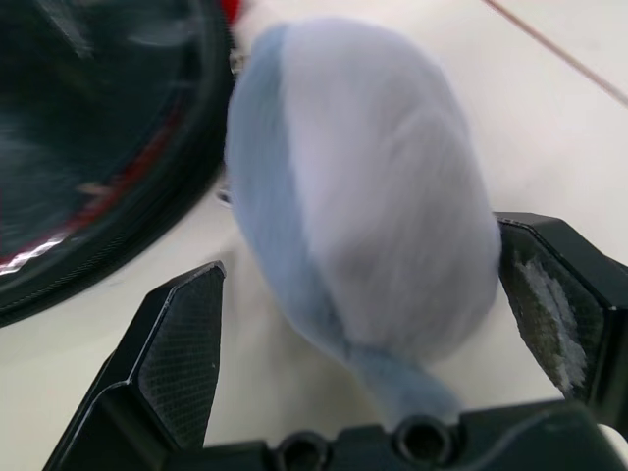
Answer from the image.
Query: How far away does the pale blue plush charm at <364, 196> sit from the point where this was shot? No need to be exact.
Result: Roughly 7cm from the viewpoint.
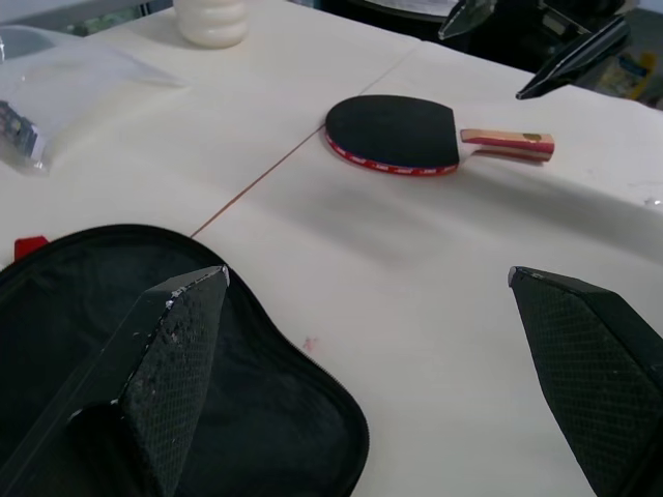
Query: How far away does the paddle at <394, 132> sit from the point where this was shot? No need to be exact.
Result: Roughly 44cm from the viewpoint.
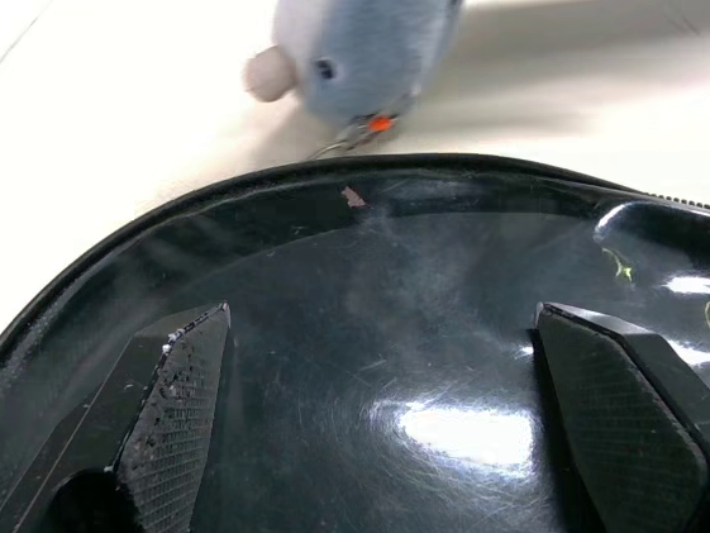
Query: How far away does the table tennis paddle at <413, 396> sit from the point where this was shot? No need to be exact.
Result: Roughly 10cm from the viewpoint.
